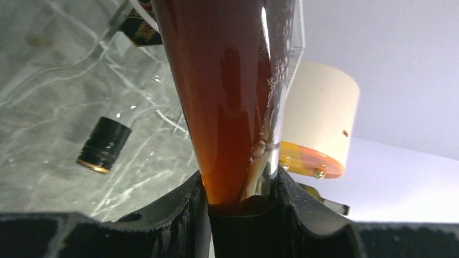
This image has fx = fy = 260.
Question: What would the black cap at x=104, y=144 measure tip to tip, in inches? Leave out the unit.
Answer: 1.8

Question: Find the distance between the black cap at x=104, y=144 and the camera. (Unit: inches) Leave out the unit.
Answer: 9.0

